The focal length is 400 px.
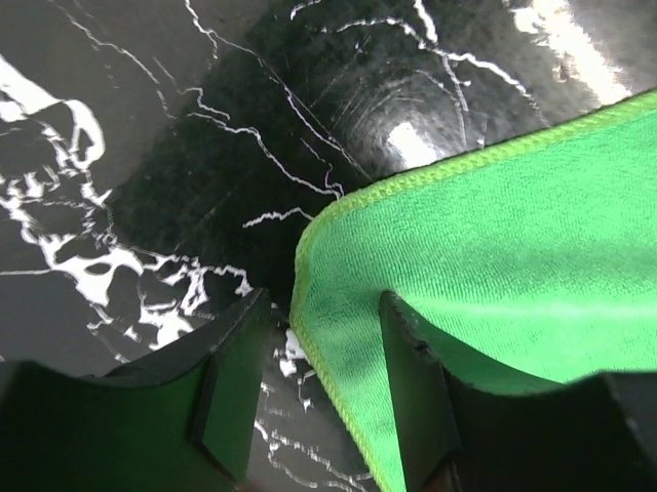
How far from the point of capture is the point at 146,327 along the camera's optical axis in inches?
6.20

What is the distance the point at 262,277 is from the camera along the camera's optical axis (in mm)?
151

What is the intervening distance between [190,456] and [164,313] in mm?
95

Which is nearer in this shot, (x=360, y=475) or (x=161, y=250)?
(x=161, y=250)

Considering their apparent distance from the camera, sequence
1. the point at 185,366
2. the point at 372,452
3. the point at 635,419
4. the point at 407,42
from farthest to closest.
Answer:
the point at 372,452
the point at 407,42
the point at 185,366
the point at 635,419

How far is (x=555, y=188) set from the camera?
138 millimetres

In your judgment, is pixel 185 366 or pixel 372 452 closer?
pixel 185 366

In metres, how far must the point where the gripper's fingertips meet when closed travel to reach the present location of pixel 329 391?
0.041

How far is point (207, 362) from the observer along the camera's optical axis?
81mm

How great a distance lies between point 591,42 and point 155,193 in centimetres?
15.1

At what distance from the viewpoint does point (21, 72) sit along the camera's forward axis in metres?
0.128

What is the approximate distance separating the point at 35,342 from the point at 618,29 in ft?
0.778

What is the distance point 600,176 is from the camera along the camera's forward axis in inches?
5.37

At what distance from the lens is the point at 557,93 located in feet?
0.424

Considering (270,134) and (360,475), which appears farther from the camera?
(360,475)

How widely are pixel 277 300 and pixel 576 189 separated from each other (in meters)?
0.114

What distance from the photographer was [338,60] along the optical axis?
0.126 m

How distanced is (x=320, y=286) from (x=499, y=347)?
0.073 metres

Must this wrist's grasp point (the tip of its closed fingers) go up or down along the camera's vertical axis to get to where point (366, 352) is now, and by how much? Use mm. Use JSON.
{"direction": "down", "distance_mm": 22}

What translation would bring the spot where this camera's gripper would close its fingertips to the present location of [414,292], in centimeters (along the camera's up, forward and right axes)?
(0.3, -0.1, 3.3)

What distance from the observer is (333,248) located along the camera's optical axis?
14.5cm

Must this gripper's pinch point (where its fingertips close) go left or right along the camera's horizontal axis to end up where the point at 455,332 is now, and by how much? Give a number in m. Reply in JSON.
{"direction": "right", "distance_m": 0.050}

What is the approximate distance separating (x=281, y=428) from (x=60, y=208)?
0.124 m

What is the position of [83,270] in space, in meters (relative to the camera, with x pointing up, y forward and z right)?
(-0.008, 0.150, -0.093)

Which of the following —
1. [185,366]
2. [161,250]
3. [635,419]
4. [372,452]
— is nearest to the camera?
[635,419]

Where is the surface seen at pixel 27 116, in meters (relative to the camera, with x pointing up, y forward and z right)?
(0.045, 0.132, -0.101)

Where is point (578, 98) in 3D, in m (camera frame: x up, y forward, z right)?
(0.050, 0.130, 0.081)
